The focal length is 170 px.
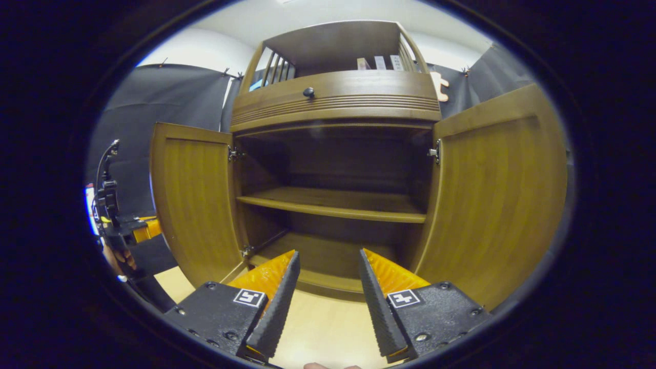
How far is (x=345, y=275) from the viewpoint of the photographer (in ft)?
1.46

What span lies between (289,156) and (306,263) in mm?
498

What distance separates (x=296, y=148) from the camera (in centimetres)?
68.6

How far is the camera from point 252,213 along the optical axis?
0.52 m

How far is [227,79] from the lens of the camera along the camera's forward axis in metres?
0.84

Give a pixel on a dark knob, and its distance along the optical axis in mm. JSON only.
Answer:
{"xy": [309, 93], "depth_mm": 304}

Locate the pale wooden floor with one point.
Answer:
(317, 327)

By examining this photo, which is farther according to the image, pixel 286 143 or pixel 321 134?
pixel 286 143

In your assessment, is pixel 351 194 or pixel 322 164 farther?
pixel 322 164

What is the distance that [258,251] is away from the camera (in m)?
0.54

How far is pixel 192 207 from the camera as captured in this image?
30.0 cm

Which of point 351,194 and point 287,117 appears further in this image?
point 351,194

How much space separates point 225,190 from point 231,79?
1270 mm

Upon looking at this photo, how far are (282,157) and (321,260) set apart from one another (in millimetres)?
498

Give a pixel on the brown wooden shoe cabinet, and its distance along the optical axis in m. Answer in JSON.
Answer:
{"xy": [335, 103], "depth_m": 0.306}

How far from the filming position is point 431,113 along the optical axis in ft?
0.82

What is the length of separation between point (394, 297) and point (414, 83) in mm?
397

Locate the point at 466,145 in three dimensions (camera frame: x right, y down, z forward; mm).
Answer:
(184, -63, 161)

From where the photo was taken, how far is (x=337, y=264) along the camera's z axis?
51.4cm

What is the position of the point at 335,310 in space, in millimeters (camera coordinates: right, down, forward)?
(14, 434, 374)
